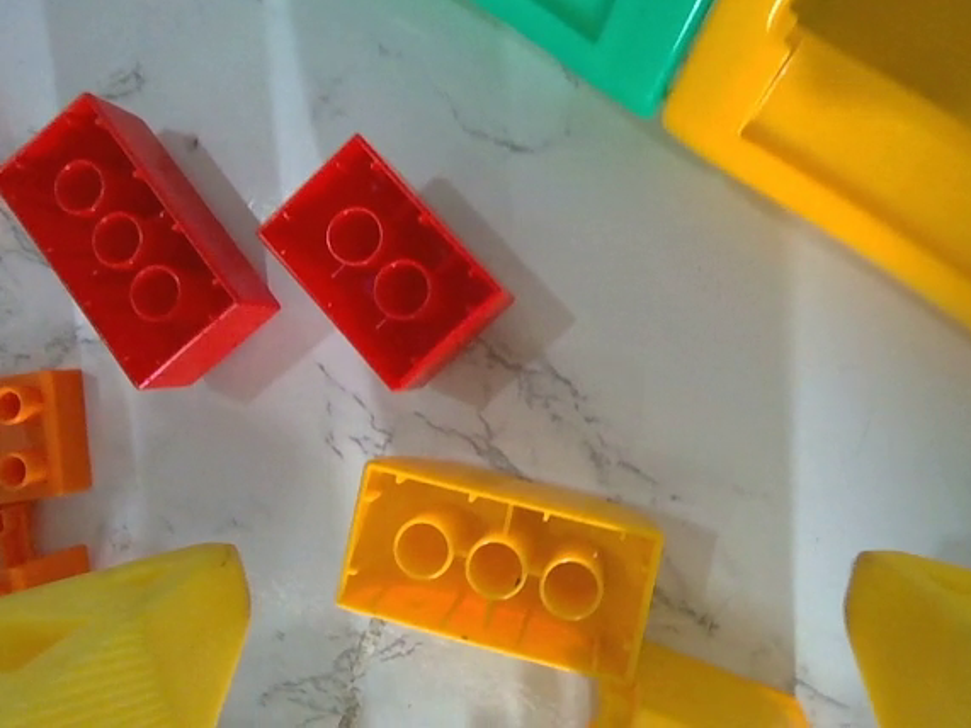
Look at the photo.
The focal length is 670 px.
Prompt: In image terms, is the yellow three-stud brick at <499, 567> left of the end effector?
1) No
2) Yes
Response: 2)

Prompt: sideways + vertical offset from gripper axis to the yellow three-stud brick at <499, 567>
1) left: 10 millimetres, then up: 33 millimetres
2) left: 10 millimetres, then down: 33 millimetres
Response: 2)

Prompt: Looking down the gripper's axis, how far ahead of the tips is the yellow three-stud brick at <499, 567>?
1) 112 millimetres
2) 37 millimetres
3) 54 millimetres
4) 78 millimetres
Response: 2)

